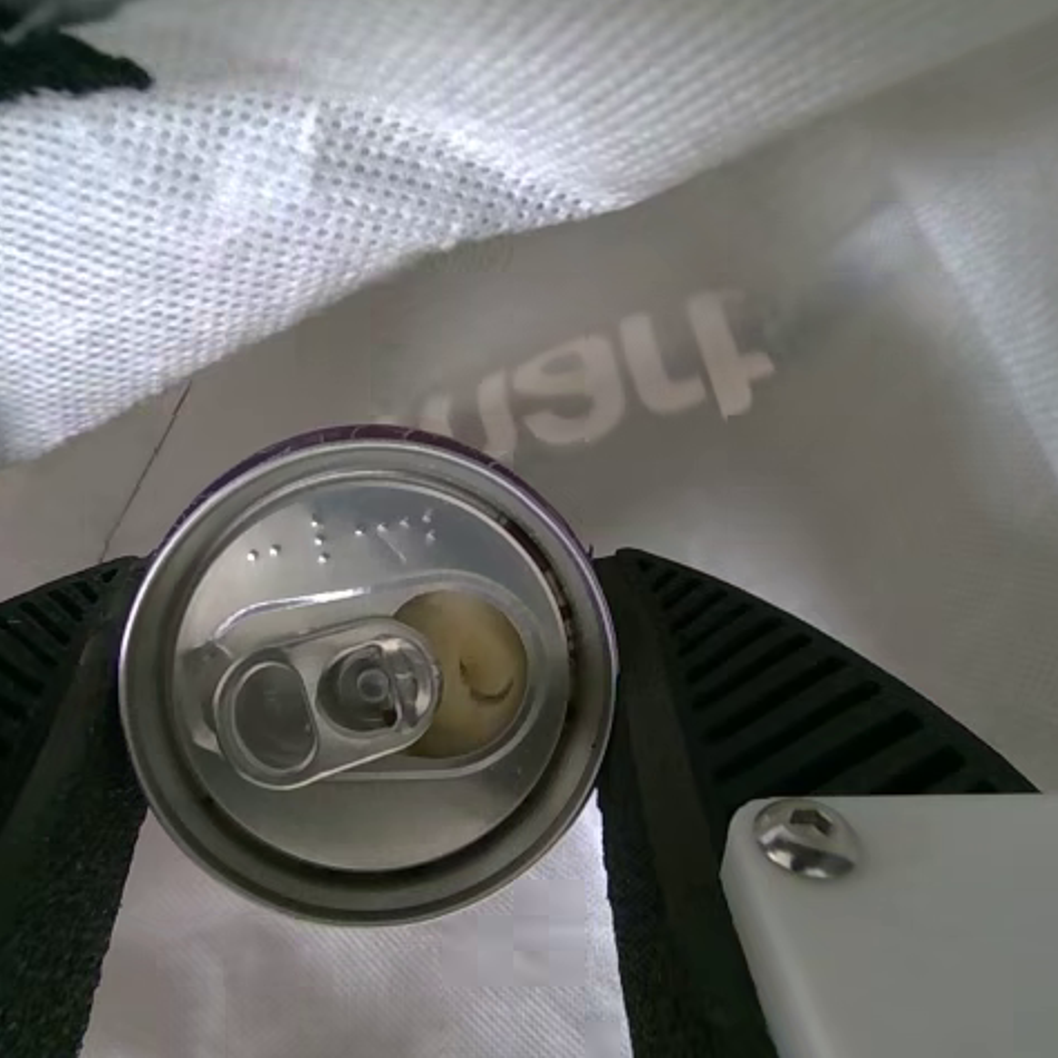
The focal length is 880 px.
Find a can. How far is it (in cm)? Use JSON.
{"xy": [340, 818], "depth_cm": 9.7}
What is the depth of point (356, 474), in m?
0.098
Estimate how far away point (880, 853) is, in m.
0.063
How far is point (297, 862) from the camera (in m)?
0.097
